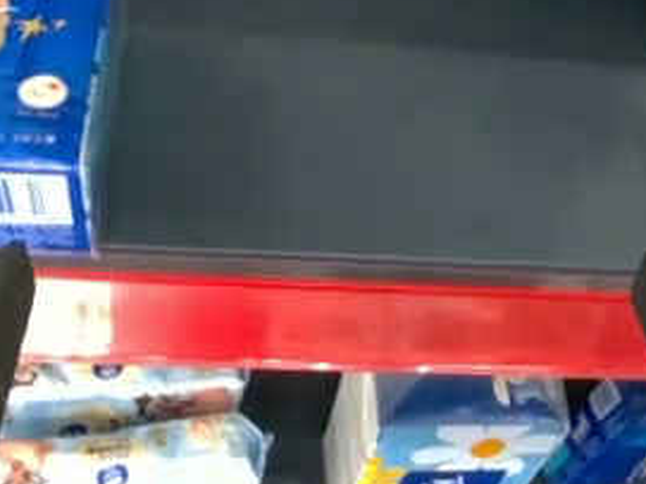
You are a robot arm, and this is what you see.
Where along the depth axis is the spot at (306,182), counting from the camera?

33.0 cm

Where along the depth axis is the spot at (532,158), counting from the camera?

36.4 cm

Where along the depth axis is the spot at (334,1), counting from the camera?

42.0 cm

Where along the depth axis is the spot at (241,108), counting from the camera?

35.4 cm

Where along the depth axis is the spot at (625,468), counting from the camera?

69.5 cm

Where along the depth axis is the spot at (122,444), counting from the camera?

57.3 cm

